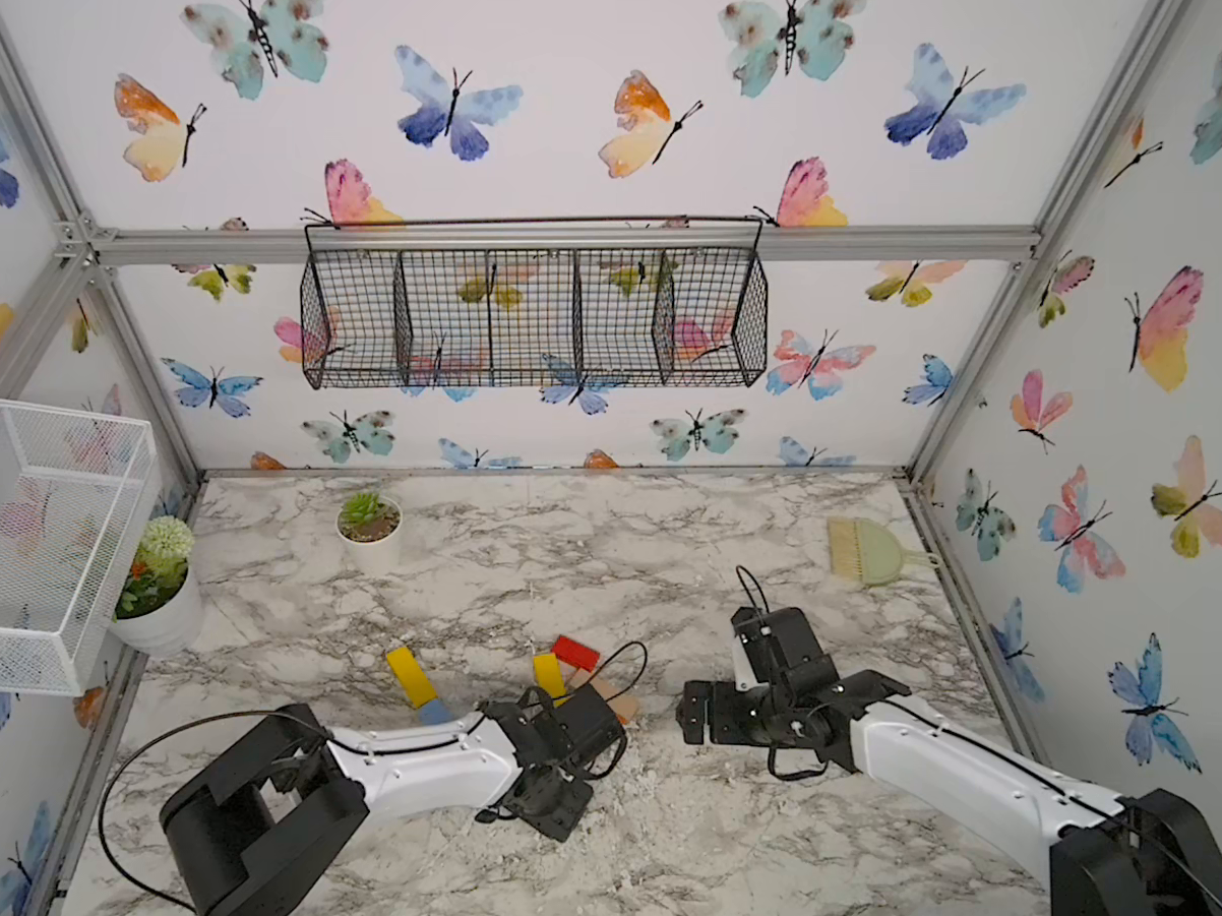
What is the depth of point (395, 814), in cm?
54.2
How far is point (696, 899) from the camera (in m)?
0.832
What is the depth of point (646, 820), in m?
0.884
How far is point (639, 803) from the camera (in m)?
0.897
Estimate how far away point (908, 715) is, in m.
0.581
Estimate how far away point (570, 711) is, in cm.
71.6
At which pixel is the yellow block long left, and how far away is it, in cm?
(421, 692), 98.3 cm
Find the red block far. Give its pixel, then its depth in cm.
(572, 652), 103.2 cm
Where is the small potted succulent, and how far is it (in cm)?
(369, 523), 105.8 cm
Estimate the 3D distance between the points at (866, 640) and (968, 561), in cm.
26.3
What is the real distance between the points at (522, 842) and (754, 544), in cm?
55.9
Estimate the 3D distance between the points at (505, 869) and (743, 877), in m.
0.262
